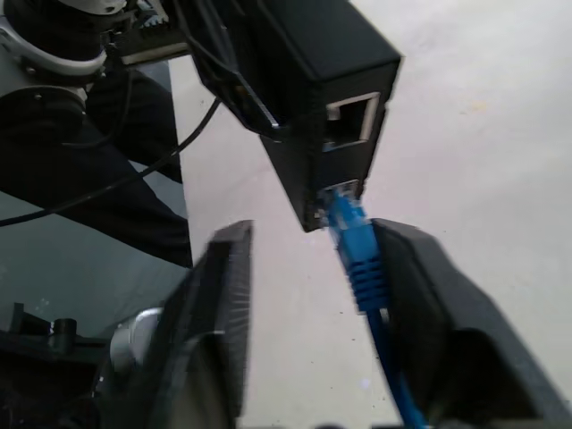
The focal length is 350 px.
Q: What's the range from the camera to the point at x=222, y=249 in m? Reply in plain English.
A: 0.078 m from the camera.
Q: What's the range from the camera to the point at x=534, y=308 in m? Reply in plain English.
A: 0.168 m from the camera.
Q: What's the range from the camera to the point at x=359, y=56 in m? Reply in plain English.
A: 0.071 m from the camera.
